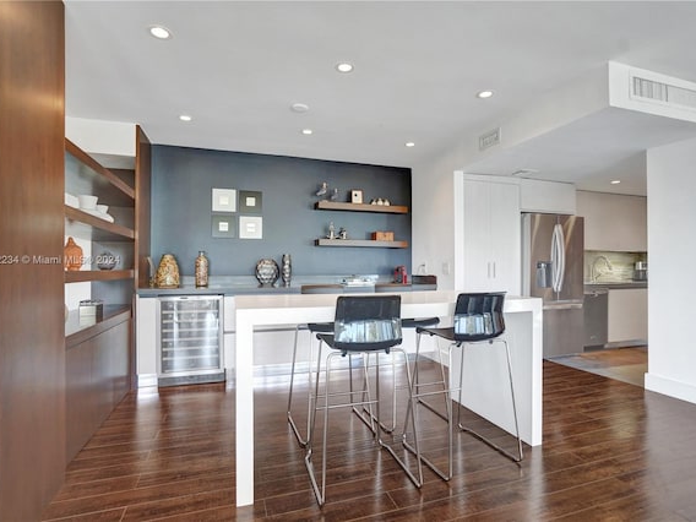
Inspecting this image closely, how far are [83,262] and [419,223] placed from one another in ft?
12.2

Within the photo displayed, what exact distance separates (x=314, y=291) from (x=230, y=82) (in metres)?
2.03

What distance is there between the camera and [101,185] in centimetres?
313

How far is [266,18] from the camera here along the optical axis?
210cm

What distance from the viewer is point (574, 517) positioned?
1676mm

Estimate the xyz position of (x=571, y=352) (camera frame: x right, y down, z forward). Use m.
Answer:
(2.90, 1.18, 4.75)

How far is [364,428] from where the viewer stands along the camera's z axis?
2656 millimetres

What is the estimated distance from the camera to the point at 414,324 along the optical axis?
252cm

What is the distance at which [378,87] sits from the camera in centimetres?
286

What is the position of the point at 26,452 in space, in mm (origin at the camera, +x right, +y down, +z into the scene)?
(-1372, 818, 1611)

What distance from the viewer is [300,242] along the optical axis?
4.81 metres

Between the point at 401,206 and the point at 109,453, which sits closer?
the point at 109,453

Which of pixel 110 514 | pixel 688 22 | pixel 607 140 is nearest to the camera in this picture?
pixel 110 514

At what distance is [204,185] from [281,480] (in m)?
3.48

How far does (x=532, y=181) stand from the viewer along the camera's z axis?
4590 millimetres

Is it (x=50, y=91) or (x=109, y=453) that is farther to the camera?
(x=109, y=453)

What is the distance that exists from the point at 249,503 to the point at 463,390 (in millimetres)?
1888

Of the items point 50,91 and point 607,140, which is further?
point 607,140

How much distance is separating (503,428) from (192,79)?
3.37 m

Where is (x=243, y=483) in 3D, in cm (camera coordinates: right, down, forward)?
(-51, 108, 182)

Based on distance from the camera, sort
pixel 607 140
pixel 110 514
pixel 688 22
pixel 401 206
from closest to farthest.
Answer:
pixel 110 514, pixel 688 22, pixel 607 140, pixel 401 206

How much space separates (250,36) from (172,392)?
120 inches

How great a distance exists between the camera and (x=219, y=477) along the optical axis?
2062mm
